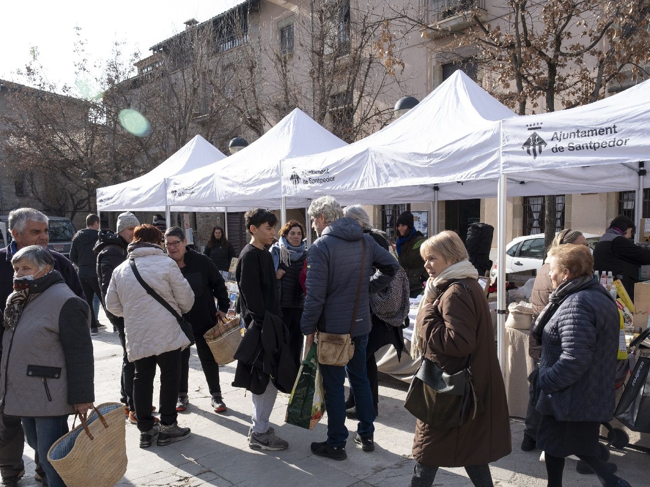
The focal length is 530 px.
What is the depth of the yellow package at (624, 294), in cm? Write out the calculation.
Opposite edges: (614, 279), (632, 312)
True size ≈ 29.0 cm
Size in pixels = √((632 − 614)² + (312 − 279)²) = 38 px
Distance = focal length × true size ÷ size in pixels = 530 × 29.0 ÷ 38 = 404.5 cm
